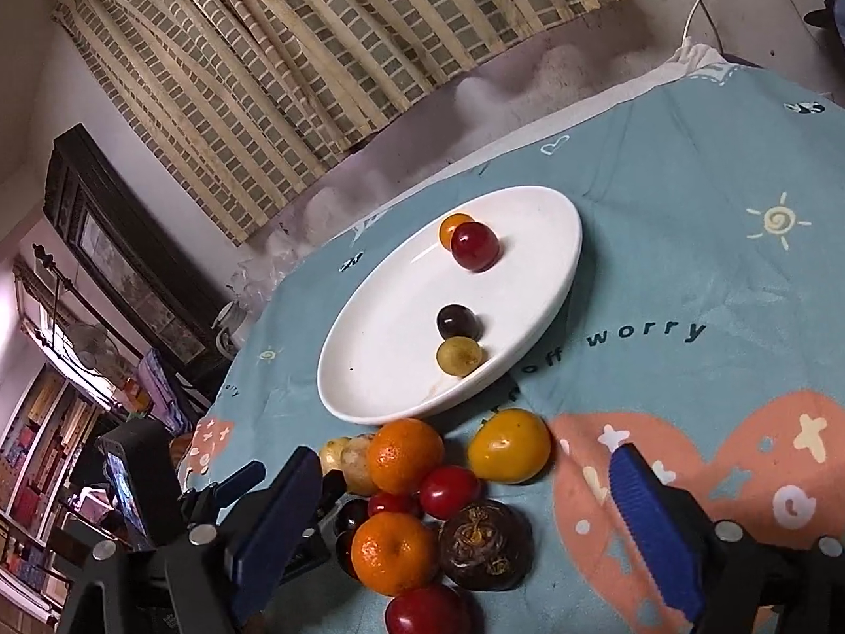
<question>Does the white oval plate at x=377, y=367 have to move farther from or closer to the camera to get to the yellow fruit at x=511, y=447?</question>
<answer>closer</answer>
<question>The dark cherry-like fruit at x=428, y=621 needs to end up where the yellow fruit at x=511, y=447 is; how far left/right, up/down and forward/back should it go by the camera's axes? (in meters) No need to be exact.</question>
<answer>right: 0.04 m, up: 0.07 m and forward: 0.05 m</answer>
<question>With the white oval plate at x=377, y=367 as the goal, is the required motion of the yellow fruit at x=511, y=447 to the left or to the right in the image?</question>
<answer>left</answer>
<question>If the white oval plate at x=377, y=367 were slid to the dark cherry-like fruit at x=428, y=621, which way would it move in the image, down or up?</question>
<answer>down</answer>
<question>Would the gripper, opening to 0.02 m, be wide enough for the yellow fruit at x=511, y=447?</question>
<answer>no</answer>
